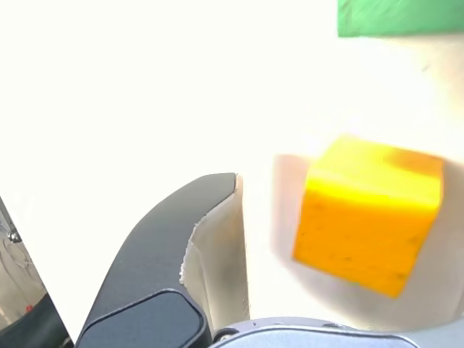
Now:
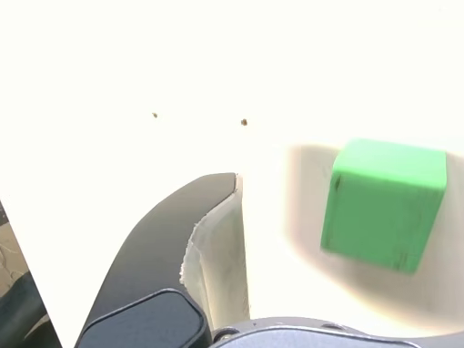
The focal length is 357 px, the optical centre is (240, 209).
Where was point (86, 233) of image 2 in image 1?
[63, 178]
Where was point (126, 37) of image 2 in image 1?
out of view
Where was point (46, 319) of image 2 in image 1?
hidden
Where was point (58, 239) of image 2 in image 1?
[39, 194]
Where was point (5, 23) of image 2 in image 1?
out of view
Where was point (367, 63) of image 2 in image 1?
out of view
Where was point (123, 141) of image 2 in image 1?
[78, 26]
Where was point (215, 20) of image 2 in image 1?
out of view
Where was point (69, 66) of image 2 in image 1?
out of view
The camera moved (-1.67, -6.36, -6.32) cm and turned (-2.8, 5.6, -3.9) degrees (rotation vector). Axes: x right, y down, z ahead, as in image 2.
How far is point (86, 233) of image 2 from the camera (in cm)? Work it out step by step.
In image 1: (63, 178)
Lens distortion: small
With the camera's turn undone = (63, 178) rotated by (2.8, -5.6, 3.9) degrees = (19, 144)
Parallax in y = 144 - 233 = -89 px
Pixels from centre = 144 - 209 = -65 px
Depth = (focal length * move down - pixels from centre * move ahead) / parallax = (357 * (-6.36) - (-65) * (-6.32)) / (-89) = (-2270.52 - 410.8) / (-89) = -2681.32 / (-89) = 30.1 cm
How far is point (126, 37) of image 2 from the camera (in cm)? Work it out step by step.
In image 1: out of view, so can't triangulate
Estimated depth ~ 19.2 cm
